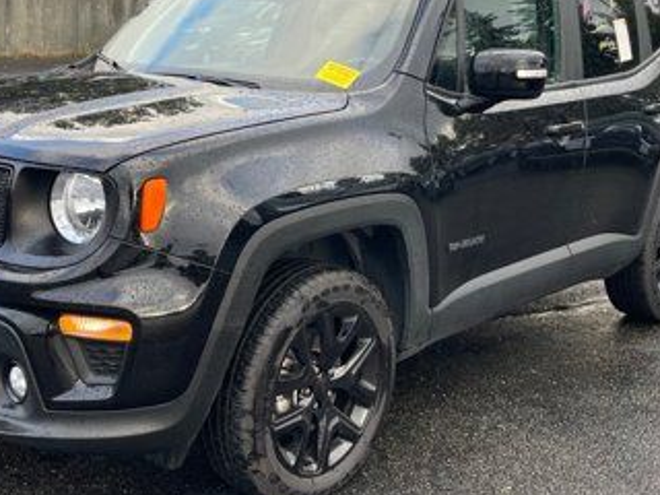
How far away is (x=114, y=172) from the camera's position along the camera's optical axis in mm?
2774

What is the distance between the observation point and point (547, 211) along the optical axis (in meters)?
4.24

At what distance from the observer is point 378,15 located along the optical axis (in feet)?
12.4

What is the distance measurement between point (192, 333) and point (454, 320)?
1.29 m

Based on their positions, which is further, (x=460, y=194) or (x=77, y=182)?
(x=460, y=194)

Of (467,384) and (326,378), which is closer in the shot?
(326,378)

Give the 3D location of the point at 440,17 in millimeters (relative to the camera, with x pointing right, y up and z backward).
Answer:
(411, 856, -3750)

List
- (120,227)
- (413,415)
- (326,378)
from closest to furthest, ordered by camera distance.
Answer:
(120,227) → (326,378) → (413,415)

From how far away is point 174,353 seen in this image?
2.86m

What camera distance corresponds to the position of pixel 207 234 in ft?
9.52

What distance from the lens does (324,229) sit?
3.19 m

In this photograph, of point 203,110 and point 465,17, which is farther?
point 465,17

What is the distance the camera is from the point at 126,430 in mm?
2846

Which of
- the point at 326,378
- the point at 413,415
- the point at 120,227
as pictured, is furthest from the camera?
the point at 413,415

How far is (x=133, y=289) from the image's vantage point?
109 inches

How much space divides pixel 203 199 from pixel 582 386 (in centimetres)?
231

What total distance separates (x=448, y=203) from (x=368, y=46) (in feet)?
2.11

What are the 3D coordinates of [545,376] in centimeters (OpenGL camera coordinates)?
(95, -56, -464)

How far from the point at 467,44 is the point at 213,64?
0.98 metres

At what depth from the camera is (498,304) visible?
4.05m

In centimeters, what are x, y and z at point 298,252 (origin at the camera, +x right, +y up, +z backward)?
(-10, -2, -329)

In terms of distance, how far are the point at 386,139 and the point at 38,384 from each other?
1.41m

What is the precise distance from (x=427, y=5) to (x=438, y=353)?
1795mm
